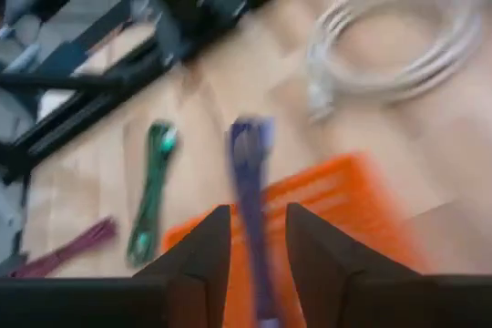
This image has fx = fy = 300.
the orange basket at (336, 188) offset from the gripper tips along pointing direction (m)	0.090
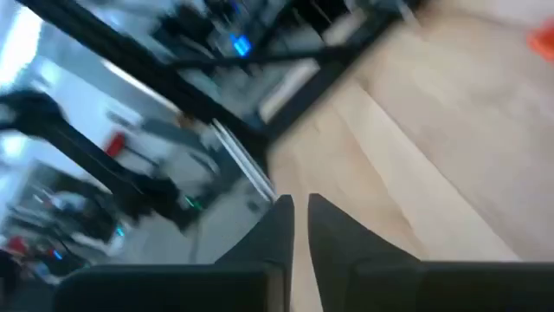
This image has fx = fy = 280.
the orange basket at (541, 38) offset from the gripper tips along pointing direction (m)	0.095
